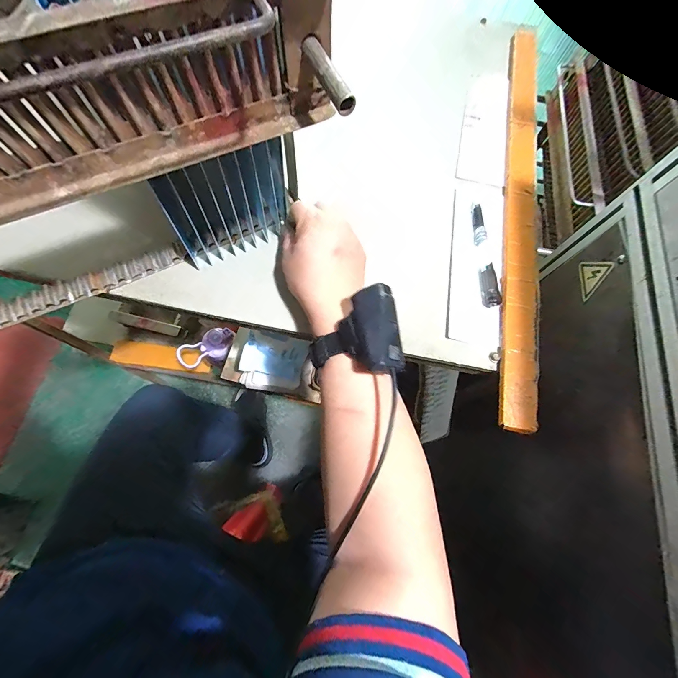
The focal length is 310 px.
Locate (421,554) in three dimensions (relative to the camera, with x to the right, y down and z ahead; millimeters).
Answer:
(56, 147, 211)

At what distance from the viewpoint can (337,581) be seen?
0.220 meters

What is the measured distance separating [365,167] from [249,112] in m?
0.203

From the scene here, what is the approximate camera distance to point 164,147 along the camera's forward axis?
219 mm

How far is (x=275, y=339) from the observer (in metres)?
0.489

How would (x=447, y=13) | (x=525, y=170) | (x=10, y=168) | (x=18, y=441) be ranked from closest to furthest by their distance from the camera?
(x=10, y=168)
(x=525, y=170)
(x=447, y=13)
(x=18, y=441)

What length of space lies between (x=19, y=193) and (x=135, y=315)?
27.59 inches

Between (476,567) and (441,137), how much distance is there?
659 mm

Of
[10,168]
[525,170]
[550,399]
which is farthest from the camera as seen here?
[525,170]

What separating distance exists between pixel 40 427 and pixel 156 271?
114.8 cm

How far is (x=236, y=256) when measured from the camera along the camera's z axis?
0.362m

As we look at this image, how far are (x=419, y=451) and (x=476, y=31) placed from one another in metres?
0.671

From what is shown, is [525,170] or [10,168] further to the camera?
[525,170]

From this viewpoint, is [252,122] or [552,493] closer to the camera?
[252,122]

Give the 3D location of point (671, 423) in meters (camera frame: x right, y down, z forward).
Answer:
(0.255, 0.065, 0.238)

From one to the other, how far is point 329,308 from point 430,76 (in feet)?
1.334

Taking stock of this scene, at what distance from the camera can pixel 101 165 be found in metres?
0.211

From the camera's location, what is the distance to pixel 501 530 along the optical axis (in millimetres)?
502

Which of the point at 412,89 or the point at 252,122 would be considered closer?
the point at 252,122

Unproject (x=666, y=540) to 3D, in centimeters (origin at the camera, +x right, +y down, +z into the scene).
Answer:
(23.9, 14.7, 22.7)

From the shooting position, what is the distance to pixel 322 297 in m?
0.288

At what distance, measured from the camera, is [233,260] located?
1.188 ft

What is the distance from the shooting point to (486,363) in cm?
32.7
